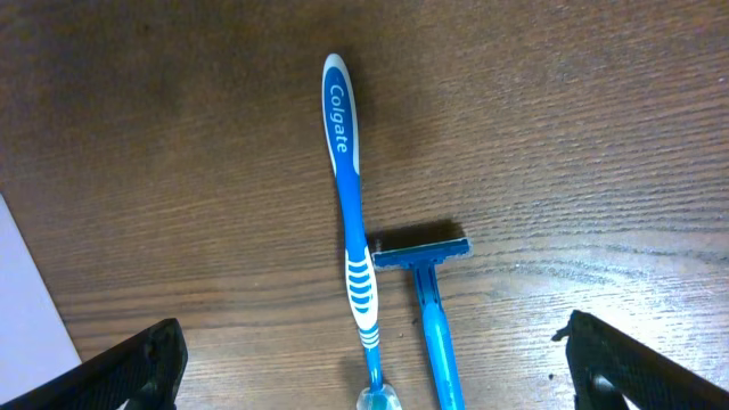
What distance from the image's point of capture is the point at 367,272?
16.0 centimetres

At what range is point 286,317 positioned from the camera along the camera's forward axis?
0.605ft

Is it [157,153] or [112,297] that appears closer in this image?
[157,153]

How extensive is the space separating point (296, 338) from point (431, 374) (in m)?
0.069

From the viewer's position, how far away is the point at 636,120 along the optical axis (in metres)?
0.139

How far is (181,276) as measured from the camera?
0.189 m

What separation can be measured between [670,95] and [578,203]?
0.050m

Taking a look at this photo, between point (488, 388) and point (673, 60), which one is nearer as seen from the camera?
point (673, 60)

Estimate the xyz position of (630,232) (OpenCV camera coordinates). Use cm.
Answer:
(11.0, 1.2, 15.0)

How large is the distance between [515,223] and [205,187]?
0.463 ft

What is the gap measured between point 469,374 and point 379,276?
6.5 cm

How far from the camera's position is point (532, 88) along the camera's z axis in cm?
14.3

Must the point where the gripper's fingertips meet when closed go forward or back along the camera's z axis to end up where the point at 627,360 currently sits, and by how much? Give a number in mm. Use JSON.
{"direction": "back", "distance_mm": 27}

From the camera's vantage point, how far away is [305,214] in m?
0.170

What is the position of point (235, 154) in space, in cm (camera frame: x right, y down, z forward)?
(-5.7, -2.2, 16.8)

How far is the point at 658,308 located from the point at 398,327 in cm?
11.2

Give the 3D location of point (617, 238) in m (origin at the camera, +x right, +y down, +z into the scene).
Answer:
(0.106, 0.014, 0.151)

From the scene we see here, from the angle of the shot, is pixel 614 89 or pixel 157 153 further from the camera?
pixel 157 153

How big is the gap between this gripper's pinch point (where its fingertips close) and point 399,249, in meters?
0.068

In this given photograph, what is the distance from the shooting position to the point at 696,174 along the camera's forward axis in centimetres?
14.1

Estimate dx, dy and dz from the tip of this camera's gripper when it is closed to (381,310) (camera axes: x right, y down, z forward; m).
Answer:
(0.010, 0.016, 0.081)

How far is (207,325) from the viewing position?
193mm

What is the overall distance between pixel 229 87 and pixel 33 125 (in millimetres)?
107

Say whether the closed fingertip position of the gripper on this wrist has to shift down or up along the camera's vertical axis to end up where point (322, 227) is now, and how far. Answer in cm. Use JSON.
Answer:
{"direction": "up", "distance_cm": 2.4}

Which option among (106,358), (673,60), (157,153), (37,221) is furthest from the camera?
(37,221)

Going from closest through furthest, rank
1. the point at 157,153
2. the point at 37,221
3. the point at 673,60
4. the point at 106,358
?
the point at 106,358
the point at 673,60
the point at 157,153
the point at 37,221

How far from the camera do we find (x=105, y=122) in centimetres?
17.5
